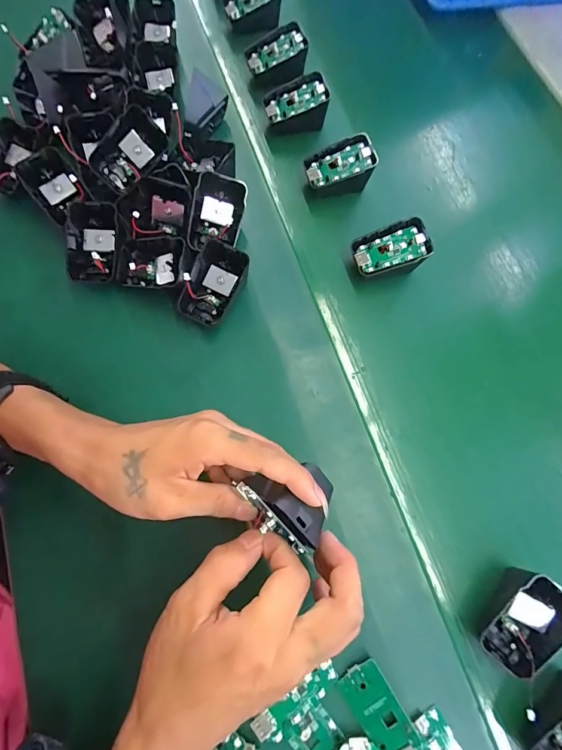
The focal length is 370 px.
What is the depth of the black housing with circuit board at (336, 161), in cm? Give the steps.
Endpoints: (307, 183), (378, 156)
True size ≈ 7.8 cm
Apparent size = √((378 - 307)² + (183 - 156)²) = 76 px
Depth = focal length · true size / apparent size = 370 · 7.8 / 76 = 38.0 cm
